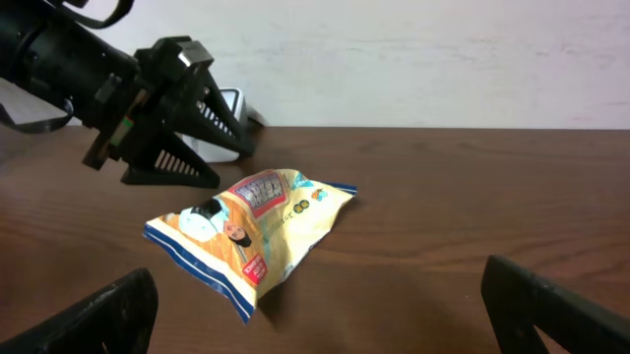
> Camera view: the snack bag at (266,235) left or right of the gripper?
left
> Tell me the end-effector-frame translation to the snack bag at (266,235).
4.2 centimeters left, 9.7 centimeters down and 16.7 centimeters forward
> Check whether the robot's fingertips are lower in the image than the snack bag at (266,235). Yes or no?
yes
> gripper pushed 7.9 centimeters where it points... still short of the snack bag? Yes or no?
yes
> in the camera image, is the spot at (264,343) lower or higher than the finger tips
lower
